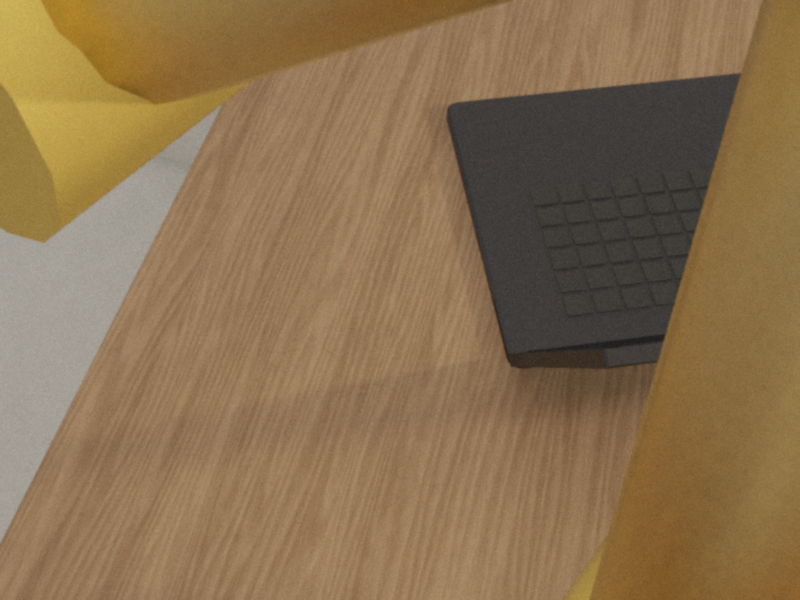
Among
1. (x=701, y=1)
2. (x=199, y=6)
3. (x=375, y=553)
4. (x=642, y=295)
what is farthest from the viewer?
(x=701, y=1)

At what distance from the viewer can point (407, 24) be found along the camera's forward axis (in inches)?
8.18

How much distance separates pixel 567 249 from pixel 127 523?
324 millimetres

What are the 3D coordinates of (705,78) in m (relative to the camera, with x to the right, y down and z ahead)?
(0.232, -0.168, 0.791)

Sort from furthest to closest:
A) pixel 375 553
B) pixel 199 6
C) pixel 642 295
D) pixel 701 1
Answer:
pixel 701 1, pixel 642 295, pixel 375 553, pixel 199 6

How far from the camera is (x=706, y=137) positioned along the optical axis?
29.59 inches

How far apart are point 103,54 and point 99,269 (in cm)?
130.6

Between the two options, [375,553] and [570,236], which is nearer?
[375,553]

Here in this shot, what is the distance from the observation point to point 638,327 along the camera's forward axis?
0.648 m

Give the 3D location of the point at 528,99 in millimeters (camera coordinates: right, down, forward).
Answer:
(96, -150, 777)

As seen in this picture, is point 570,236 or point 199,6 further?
point 570,236

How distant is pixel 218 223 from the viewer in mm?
719

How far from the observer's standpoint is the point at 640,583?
0.295 m

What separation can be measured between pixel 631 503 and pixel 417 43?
1.999ft

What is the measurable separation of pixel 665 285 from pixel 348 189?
0.229 meters

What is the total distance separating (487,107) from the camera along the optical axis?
77.2 cm

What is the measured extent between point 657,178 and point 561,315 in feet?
0.464

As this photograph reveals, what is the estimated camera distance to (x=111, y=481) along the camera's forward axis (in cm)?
59.8

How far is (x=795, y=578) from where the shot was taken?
0.791ft

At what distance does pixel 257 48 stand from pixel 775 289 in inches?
4.74

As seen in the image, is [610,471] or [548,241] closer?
[610,471]

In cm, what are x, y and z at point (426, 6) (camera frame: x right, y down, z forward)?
(0.5, -5.6, 19.8)

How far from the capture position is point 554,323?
65.1 centimetres
